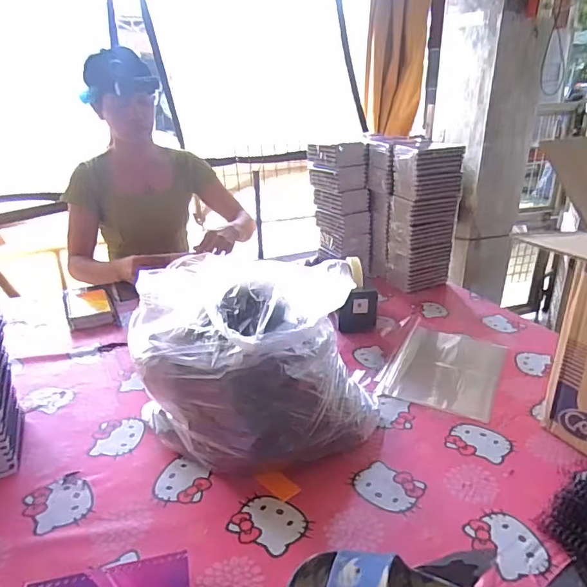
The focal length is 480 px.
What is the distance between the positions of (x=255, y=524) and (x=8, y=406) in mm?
365

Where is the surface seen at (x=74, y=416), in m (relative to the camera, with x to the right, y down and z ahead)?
(-0.339, 0.190, 0.738)

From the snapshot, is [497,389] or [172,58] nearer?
[497,389]

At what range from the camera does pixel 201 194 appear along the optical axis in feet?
4.846

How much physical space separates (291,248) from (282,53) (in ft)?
2.623

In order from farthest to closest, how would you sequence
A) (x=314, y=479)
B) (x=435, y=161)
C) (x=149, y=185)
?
(x=149, y=185) > (x=435, y=161) > (x=314, y=479)

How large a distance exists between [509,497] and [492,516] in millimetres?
40

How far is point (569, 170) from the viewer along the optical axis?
24.24 inches

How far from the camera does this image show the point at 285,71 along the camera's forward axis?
195.5 centimetres

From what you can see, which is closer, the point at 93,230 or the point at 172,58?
the point at 93,230

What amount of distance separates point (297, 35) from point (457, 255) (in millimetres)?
1153

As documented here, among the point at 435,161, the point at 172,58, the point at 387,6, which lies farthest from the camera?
the point at 387,6

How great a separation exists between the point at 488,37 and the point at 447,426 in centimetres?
170.0

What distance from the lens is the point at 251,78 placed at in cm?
189.8

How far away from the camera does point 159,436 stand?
2.205ft

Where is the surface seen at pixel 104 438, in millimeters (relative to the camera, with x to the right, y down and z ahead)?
(-273, 210, 686)

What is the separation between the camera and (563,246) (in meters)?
0.484

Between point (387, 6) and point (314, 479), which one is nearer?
point (314, 479)

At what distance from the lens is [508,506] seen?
56.7 centimetres

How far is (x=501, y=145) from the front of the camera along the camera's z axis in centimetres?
194.0

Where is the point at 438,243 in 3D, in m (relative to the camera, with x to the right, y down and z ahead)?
(0.349, -0.120, 1.143)

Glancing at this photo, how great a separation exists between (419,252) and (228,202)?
675mm

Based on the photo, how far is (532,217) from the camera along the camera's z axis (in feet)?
7.912
